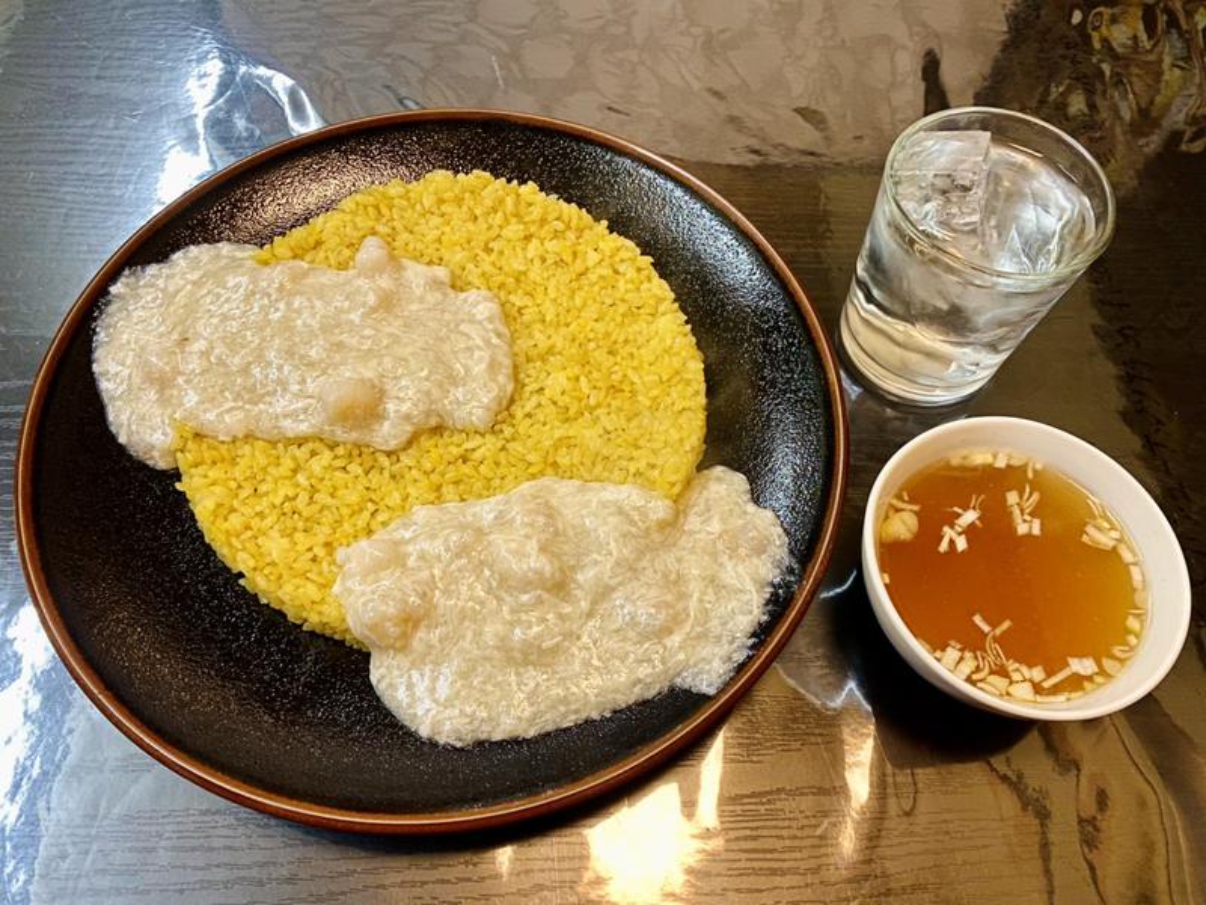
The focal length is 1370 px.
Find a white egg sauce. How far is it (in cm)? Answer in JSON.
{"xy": [557, 604], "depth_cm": 42.1}
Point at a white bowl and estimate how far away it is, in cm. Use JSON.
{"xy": [1098, 484], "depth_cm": 45.2}
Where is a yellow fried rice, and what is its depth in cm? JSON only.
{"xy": [547, 426], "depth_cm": 46.7}
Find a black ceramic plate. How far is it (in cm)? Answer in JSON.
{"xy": [312, 684], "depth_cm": 42.8}
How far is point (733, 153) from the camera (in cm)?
58.3
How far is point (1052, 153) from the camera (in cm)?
48.3
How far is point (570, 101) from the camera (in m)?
0.605
